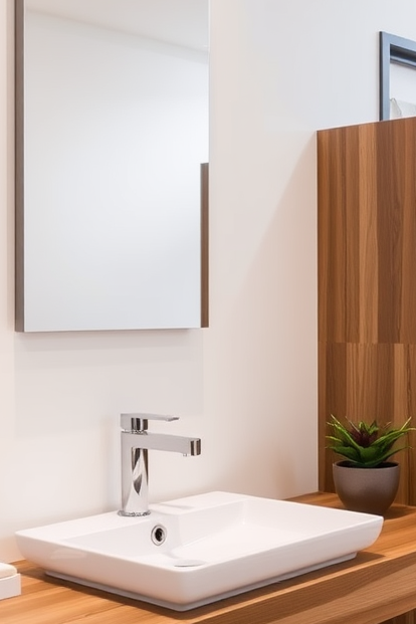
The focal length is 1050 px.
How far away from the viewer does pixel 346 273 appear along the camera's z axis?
2412mm

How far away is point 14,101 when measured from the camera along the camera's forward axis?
6.04ft

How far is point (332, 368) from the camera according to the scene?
2.45 meters

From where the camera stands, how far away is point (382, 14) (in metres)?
2.65

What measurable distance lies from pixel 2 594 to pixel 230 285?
0.89m

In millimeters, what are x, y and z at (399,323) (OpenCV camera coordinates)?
(421, 24, 2308)

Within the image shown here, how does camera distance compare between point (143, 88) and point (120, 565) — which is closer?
point (120, 565)

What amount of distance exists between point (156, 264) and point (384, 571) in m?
0.72

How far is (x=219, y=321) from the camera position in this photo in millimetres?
2232

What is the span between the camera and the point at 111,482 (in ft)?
6.58

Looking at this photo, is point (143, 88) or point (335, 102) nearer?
point (143, 88)

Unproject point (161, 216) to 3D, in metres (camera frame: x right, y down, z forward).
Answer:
(-0.09, -0.19, 2.07)

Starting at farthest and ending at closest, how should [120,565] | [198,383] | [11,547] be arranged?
[198,383]
[11,547]
[120,565]

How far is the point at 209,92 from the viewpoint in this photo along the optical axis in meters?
2.19

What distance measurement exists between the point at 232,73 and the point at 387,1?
64cm

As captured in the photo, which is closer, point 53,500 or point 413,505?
point 53,500

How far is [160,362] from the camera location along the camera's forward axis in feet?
6.91

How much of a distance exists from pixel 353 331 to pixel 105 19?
90cm

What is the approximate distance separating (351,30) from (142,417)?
3.86ft

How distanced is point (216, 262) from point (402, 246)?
416 mm

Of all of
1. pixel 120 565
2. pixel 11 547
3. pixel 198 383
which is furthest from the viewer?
pixel 198 383

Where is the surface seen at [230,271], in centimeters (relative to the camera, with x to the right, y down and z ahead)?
(5, -9, 225)

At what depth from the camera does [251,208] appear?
230cm
